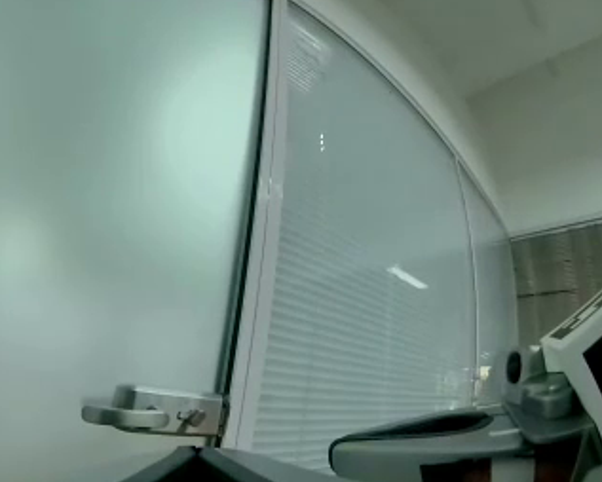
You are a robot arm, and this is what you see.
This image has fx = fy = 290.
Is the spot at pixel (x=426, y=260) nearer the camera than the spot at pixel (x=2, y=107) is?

No.

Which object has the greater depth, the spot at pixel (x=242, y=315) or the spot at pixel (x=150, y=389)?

spot at pixel (x=242, y=315)

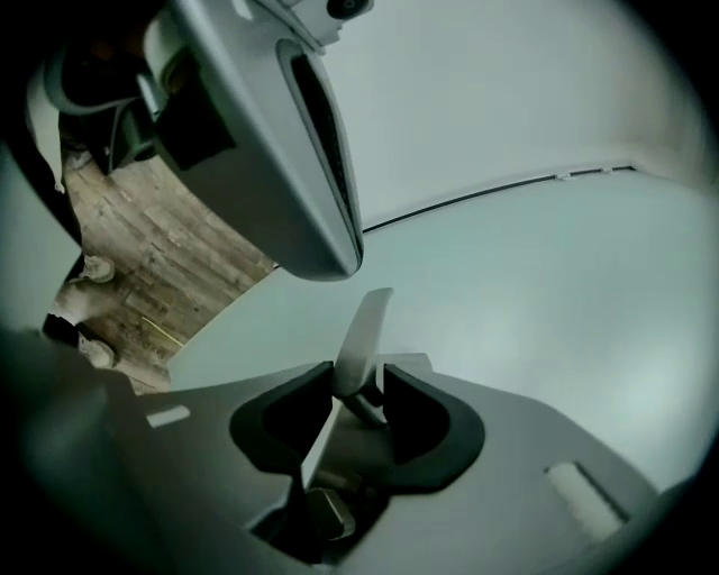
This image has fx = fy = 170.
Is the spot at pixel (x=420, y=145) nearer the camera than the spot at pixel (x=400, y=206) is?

Yes.

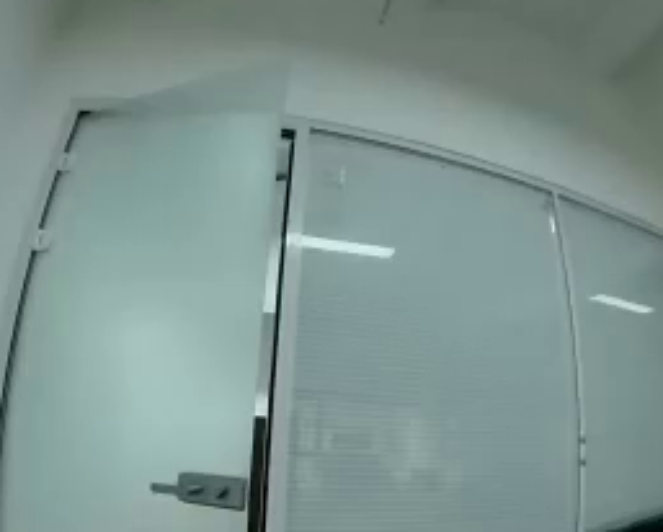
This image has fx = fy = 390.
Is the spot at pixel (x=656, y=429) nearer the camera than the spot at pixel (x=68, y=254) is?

No.

